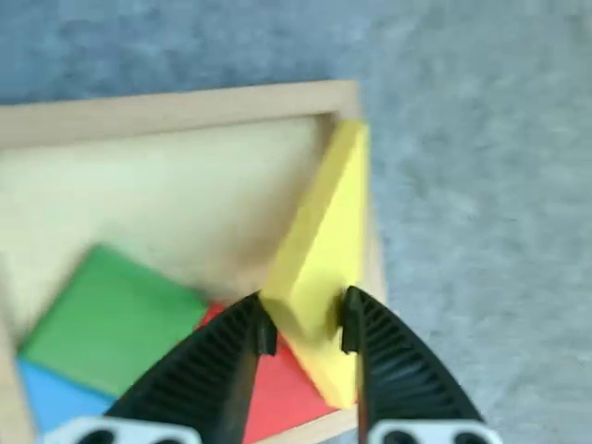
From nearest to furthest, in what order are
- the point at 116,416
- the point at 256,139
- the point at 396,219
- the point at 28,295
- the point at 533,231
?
the point at 116,416 → the point at 28,295 → the point at 256,139 → the point at 396,219 → the point at 533,231

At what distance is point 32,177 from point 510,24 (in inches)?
6.98

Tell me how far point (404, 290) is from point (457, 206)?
0.040m

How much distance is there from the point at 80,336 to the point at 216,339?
0.040 meters

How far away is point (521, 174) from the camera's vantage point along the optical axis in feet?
0.586

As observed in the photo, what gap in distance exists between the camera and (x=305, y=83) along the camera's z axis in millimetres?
130

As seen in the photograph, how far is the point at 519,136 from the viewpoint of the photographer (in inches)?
6.93

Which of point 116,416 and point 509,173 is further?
point 509,173

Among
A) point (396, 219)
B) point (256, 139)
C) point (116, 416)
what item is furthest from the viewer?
point (396, 219)

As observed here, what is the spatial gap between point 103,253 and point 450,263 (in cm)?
12.6

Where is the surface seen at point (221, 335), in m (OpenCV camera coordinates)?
(-0.020, 0.027, 0.101)

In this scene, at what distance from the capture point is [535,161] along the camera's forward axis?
0.594 feet

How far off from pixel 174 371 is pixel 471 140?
0.137 metres

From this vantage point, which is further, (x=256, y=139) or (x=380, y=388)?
(x=256, y=139)

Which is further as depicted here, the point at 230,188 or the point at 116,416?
the point at 230,188

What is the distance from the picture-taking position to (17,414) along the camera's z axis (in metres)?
0.108

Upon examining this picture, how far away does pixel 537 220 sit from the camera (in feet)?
0.608

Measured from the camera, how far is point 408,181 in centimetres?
15.6

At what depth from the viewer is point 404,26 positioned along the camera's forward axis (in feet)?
0.490

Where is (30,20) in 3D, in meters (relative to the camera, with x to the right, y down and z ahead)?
(-0.071, -0.052, 0.106)

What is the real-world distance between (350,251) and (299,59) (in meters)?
0.064

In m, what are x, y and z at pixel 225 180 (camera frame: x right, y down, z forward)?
(-0.025, -0.013, 0.127)

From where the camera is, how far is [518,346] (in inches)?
7.43
